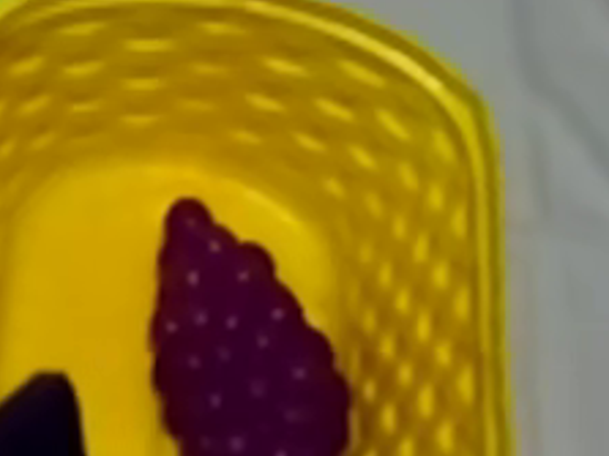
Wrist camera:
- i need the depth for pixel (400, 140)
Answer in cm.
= 35.8
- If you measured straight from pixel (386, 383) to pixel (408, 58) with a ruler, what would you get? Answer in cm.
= 10.9
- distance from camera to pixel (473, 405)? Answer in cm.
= 30.8
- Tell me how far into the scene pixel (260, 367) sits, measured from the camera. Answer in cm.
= 35.9
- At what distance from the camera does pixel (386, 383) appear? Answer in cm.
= 35.5
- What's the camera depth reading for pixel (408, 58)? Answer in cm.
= 35.0
